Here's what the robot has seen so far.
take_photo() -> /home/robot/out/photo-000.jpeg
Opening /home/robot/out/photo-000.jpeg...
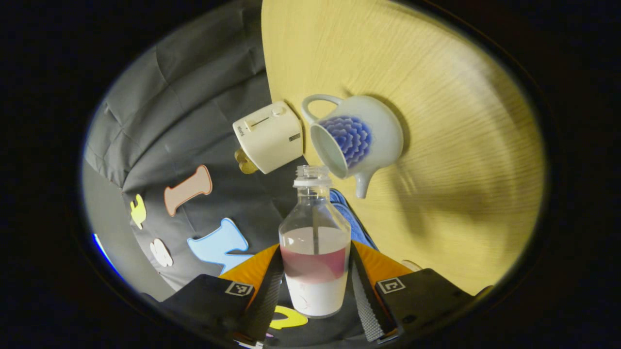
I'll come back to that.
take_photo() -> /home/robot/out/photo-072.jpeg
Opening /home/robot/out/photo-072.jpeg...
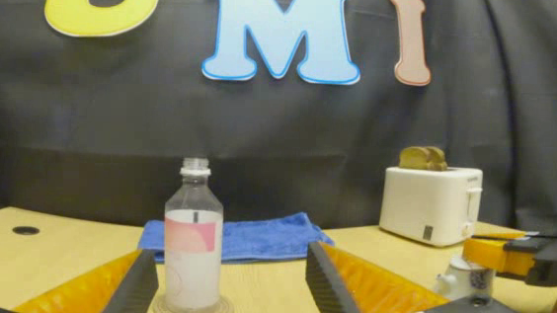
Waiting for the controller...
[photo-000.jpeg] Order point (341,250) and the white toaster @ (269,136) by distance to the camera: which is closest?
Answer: point (341,250)
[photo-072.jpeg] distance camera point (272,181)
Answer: 696 mm
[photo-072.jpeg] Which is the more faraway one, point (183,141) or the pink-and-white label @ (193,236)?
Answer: point (183,141)
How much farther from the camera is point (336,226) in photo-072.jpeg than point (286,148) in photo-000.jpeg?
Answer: 311 mm
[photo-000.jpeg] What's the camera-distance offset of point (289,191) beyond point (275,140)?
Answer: 188 mm
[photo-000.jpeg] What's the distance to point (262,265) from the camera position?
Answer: 97 mm
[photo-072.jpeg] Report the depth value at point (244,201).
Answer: 687 mm
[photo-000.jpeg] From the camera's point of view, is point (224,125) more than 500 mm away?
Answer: yes
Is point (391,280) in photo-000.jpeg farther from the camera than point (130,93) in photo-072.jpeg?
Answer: no
